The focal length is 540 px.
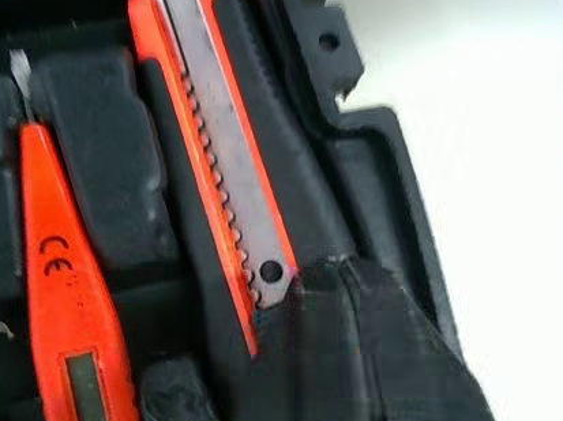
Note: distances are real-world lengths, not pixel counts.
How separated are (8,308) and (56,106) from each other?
0.144 ft

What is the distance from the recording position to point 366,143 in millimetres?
124

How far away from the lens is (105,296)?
0.358ft

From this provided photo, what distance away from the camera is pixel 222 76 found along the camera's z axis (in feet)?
0.414

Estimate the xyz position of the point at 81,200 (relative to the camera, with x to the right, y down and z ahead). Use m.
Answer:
(-0.042, -0.002, 0.113)

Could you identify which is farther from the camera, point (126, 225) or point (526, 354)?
point (526, 354)

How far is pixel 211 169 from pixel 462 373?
7.5cm

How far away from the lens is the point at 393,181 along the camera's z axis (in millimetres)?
122

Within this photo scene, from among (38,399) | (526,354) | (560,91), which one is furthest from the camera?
(560,91)

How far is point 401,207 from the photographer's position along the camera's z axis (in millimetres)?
120

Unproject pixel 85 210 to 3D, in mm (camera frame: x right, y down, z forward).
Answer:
(-41, 0, 113)

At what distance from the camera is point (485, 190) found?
0.499 feet

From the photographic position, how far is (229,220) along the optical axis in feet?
0.388

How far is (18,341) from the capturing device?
11.3 centimetres

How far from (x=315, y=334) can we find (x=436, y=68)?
117 millimetres

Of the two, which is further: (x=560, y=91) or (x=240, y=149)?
(x=560, y=91)

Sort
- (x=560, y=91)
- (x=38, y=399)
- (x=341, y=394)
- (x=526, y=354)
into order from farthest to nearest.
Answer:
1. (x=560, y=91)
2. (x=526, y=354)
3. (x=38, y=399)
4. (x=341, y=394)

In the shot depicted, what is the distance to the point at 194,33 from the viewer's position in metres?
0.130

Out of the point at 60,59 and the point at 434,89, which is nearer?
the point at 60,59

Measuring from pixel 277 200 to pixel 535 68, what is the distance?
0.103m

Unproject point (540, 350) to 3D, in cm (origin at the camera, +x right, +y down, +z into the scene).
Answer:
(7.0, 3.8, 14.1)

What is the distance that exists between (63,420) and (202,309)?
3.5 cm
